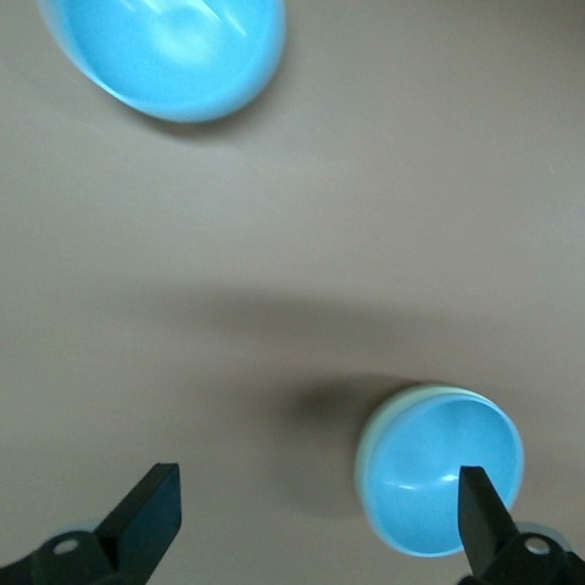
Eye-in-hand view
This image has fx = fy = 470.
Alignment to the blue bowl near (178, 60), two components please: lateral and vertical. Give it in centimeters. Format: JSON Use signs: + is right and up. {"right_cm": -11.2, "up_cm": 21.4}
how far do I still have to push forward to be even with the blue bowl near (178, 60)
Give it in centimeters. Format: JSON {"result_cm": 18.5}
